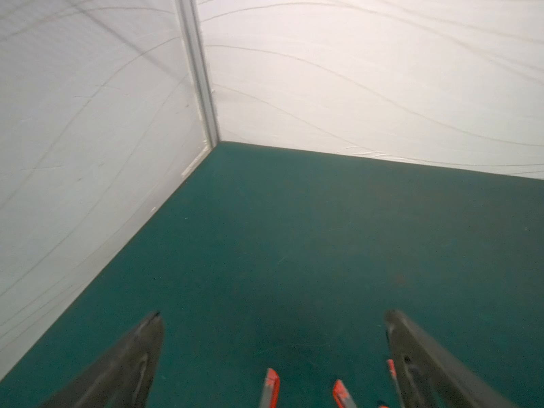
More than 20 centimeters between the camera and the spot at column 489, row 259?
yes
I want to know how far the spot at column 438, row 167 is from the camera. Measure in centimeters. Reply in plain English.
The spot at column 438, row 167 appears at a camera distance of 47.6 centimeters.
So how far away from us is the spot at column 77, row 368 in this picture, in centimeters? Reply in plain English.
From the lens, the spot at column 77, row 368 is about 24.6 centimeters away.
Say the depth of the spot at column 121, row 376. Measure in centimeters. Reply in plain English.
The distance between the lens and the spot at column 121, row 376 is 7.3 centimeters.
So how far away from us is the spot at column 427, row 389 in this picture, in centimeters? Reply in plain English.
The camera is separated from the spot at column 427, row 389 by 7.9 centimeters.
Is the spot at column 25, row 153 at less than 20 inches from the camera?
yes
